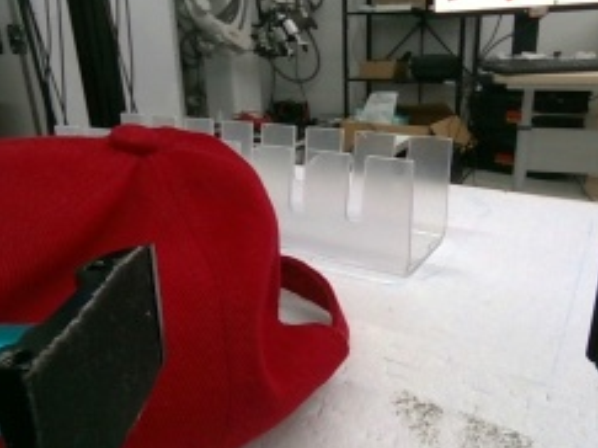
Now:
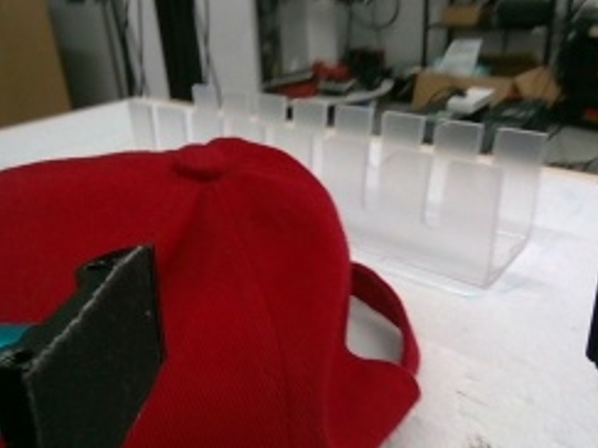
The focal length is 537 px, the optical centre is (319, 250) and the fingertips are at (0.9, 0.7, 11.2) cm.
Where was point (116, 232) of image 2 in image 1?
[55, 198]
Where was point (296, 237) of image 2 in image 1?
[227, 202]
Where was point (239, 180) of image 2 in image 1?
[174, 156]
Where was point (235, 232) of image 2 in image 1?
[170, 198]
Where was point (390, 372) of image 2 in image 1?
[320, 331]
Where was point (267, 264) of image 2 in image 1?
[200, 223]
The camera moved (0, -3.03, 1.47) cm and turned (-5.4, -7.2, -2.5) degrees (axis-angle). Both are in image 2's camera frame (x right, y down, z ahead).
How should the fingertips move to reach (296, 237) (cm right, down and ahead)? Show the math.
Same point in image 1: (227, 202)
Lens distortion: small
With the camera's turn undone = (227, 202) rotated by (5.4, 7.2, 2.5) degrees = (298, 149)
Disparity in y = 149 − 237 = -88 px
Pixels from centre = 149 − 250 = -101 px
Depth = (focal length × move down − pixels from centre × move ahead) / disparity = (537 × (-3.03) − (-101) × 1.47) / (-88) = (-1627.11 − (-148.47)) / (-88) = -1478.64 / (-88) = 16.8 cm
Right of the camera = (x − centre x) × depth / focal length = (296 − 319) × 16.8 / 537 = -0.7 cm
Down from the camera = (y − centre y) × depth / focal length = (237 − 250) × 16.8 / 537 = -0.4 cm
From the fingertips = (right, down, depth) − fingertips = (-0.7, -0.4, 16.8) − (0.9, 0.7, 11.2) = (-1.6, -1.1, 5.6) cm
Would closing now pinch that exact spot? no
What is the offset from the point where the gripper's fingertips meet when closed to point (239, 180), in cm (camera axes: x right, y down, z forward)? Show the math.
Same point in image 1: (174, 156)
Lens distortion: small
With the camera's turn undone = (174, 156) rotated by (5.4, 7.2, 2.5) degrees = (247, 101)
Disparity in y = 101 − 180 = -79 px
Pixels from centre = 101 − 250 = -149 px
Depth = (focal length × move down − pixels from centre × move ahead) / disparity = (537 × (-3.03) − (-149) × 1.47) / (-79) = (-1627.11 − (-219.03)) / (-79) = -1408.08 / (-79) = 17.8 cm
Right of the camera = (x − centre x) × depth / focal length = (239 − 319) × 17.8 / 537 = -2.7 cm
Down from the camera = (y − centre y) × depth / focal length = (180 − 250) × 17.8 / 537 = -2.3 cm
From the fingertips = (right, down, depth) − fingertips = (-2.7, -2.3, 17.8) − (0.9, 0.7, 11.2) = (-3.6, -3.0, 6.6) cm
Would closing now pinch that exact spot? no
